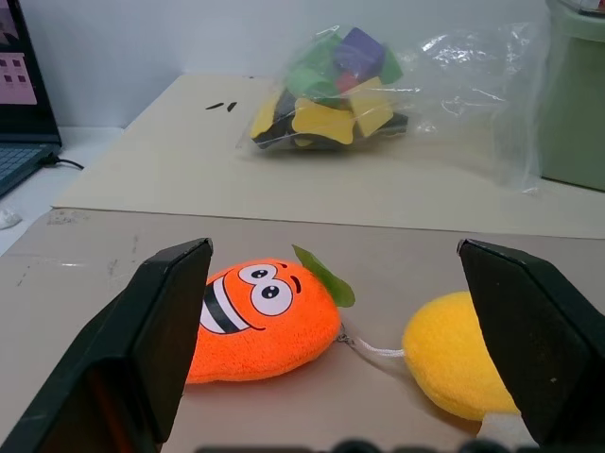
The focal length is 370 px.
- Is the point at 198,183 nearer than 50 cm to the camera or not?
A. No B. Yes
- B
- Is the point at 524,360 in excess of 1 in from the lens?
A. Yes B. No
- A
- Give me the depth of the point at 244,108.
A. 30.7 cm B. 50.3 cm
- B
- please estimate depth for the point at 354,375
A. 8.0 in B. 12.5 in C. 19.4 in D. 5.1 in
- A
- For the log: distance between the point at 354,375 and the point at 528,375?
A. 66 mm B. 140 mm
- B
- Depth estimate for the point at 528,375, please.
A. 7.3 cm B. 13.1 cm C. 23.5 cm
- A
